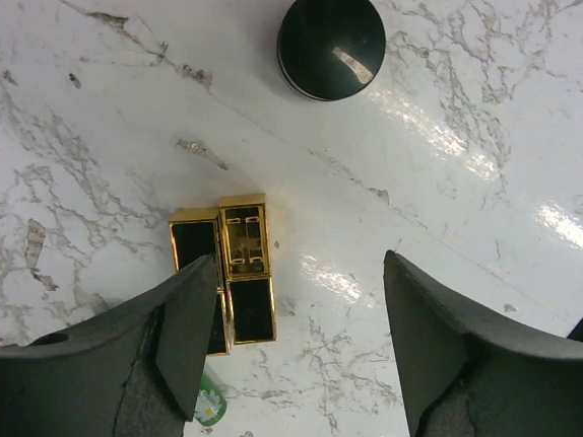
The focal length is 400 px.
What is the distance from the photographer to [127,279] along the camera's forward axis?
21.7 cm

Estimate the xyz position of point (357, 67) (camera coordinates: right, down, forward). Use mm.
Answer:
(28, -64, 166)

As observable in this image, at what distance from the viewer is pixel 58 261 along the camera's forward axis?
0.212 m

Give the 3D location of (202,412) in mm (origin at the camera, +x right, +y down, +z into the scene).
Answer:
(-49, 107, 221)

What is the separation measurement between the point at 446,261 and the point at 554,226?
6.7 centimetres

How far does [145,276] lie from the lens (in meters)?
0.218

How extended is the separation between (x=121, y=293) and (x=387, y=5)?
0.666ft

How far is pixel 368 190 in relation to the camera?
0.700 ft

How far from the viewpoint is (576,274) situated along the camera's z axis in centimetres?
23.6

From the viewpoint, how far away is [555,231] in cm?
22.8

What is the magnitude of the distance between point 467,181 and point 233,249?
0.434 ft

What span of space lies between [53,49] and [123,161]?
5.9 centimetres

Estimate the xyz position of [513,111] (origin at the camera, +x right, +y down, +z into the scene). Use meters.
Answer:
(0.119, -0.058, 0.207)

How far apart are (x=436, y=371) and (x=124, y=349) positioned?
0.220ft

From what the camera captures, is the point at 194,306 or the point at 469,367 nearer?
the point at 469,367

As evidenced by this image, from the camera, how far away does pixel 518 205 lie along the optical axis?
0.727 ft

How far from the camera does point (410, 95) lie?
0.202m

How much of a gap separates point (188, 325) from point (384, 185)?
0.452ft

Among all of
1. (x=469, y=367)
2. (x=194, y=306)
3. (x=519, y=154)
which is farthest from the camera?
(x=519, y=154)

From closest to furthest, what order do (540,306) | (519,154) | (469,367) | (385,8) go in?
(469,367) < (385,8) < (519,154) < (540,306)

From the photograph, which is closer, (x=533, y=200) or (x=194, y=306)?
(x=194, y=306)

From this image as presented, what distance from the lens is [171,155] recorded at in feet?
0.662

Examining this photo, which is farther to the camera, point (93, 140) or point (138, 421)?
point (93, 140)
